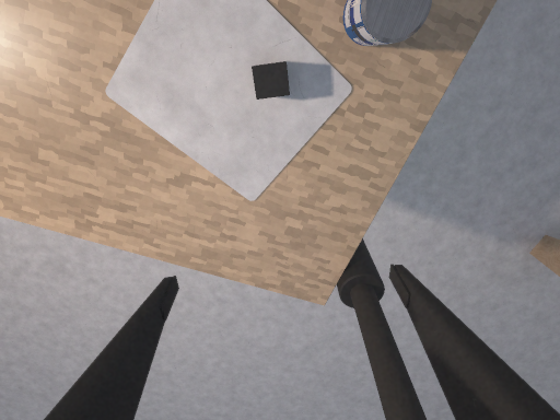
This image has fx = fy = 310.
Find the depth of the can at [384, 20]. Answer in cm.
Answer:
32.4
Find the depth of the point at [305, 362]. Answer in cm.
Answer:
203.9
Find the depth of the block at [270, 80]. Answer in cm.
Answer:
40.3
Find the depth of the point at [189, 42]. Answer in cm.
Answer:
42.6
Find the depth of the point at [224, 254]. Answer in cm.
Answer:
59.0
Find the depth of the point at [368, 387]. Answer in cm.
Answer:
216.0
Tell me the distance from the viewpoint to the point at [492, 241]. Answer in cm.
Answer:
161.4
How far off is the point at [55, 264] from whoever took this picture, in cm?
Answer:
167.2
